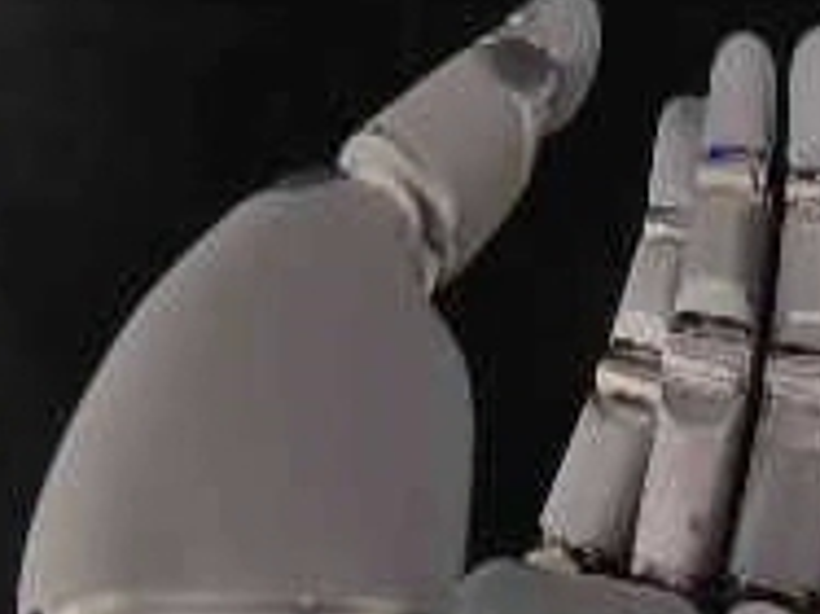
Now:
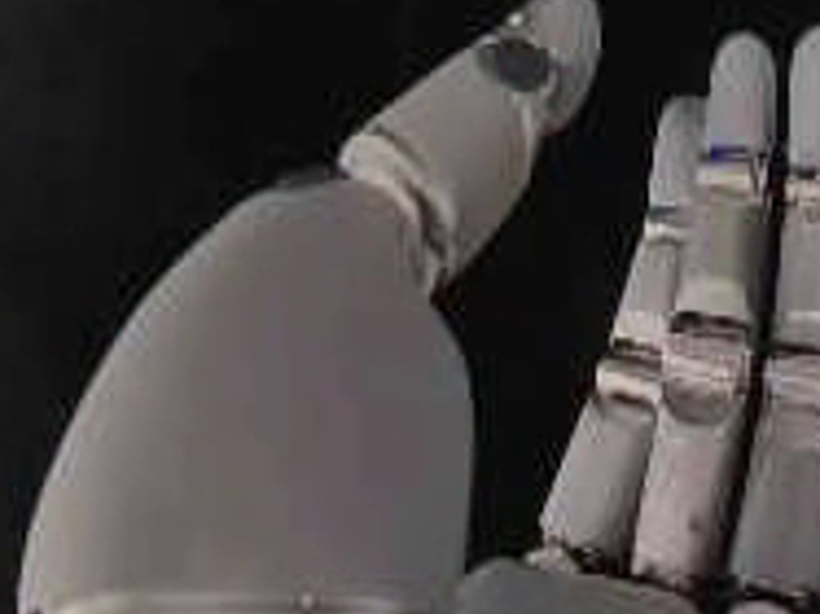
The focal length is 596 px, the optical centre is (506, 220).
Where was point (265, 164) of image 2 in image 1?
[265, 165]
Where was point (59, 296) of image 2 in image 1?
[60, 300]
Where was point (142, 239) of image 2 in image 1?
[144, 244]
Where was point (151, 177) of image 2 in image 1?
[153, 183]
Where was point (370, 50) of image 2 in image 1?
[373, 59]
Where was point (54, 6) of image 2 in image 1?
[58, 10]
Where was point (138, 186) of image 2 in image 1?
[140, 191]
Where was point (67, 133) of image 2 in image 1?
[70, 138]
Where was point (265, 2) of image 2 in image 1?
[268, 9]
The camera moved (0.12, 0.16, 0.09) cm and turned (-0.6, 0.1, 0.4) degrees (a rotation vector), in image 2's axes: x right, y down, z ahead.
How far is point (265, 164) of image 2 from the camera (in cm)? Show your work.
Match in image 1: (265, 165)
Lens distortion: too large to triangulate
Depth by eye ≈ 71.9 cm
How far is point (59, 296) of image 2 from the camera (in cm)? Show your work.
Match in image 1: (60, 300)
Lens distortion: too large to triangulate
Depth by eye ≈ 75.8 cm
